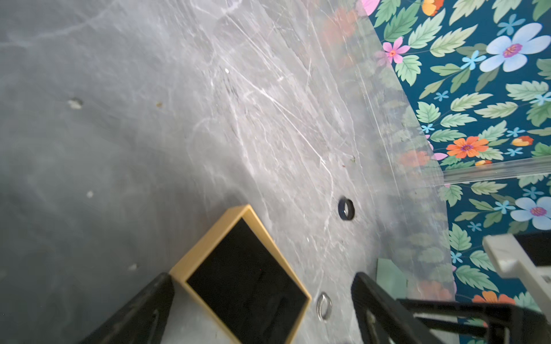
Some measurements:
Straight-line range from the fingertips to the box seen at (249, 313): 19 millimeters.
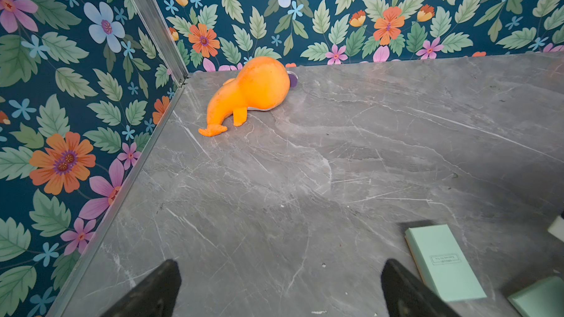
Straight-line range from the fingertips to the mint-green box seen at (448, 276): 262 millimeters.
